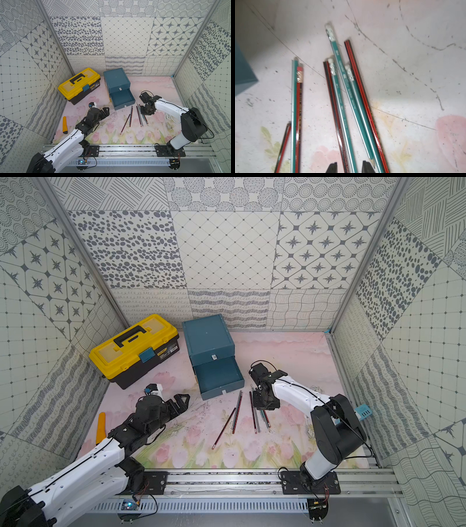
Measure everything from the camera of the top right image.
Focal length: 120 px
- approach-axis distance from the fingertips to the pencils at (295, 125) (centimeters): 8
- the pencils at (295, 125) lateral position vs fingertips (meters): 0.08 to the left
